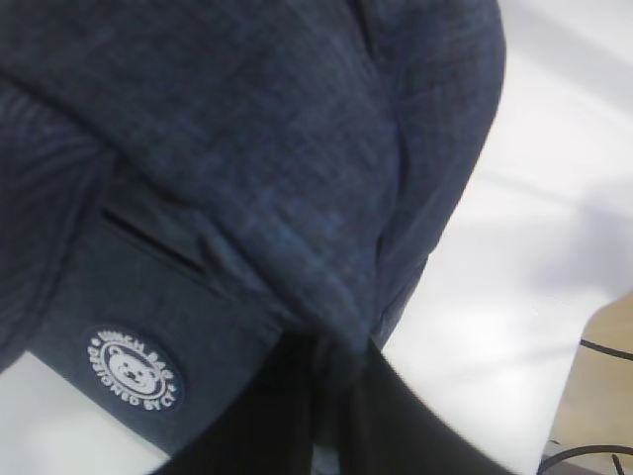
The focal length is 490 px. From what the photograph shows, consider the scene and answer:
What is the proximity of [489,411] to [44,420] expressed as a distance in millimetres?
215

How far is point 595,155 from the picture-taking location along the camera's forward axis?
37.1cm

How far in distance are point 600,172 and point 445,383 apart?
0.213 metres

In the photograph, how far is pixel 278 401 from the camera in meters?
0.080

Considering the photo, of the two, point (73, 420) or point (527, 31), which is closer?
point (73, 420)

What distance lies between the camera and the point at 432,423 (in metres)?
0.073

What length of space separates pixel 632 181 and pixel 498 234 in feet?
0.447

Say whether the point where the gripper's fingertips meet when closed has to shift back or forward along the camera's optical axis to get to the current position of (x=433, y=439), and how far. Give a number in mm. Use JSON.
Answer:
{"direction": "back", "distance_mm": 51}

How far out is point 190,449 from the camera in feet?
0.218

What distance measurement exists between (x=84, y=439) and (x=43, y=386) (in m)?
0.030

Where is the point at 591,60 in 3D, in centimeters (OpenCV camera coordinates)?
(23.8, -13.9, 42.4)

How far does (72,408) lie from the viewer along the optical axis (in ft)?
0.703

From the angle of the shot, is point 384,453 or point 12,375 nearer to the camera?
point 384,453

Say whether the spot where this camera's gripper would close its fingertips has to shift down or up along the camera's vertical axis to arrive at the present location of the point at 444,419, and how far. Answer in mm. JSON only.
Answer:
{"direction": "down", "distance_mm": 66}

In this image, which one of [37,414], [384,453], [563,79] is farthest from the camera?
[563,79]

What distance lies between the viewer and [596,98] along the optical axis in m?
0.403

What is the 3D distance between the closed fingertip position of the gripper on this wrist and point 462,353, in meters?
0.174

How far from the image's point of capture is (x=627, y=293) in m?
0.319

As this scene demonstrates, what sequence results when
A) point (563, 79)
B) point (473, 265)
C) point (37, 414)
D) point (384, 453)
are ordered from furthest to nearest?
point (563, 79) > point (473, 265) > point (37, 414) > point (384, 453)

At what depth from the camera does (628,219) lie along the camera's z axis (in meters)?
0.350

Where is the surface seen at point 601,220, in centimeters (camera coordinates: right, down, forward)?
(19.9, -0.1, 34.2)

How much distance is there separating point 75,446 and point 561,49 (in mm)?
447

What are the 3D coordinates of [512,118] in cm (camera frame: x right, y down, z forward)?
(14.7, -7.7, 36.7)

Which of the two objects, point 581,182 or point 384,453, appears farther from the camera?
point 581,182

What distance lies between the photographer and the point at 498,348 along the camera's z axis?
0.912ft

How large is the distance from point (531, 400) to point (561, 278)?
0.083m

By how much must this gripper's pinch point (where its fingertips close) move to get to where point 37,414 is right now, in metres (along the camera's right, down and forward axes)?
(-0.123, 0.047, 0.090)
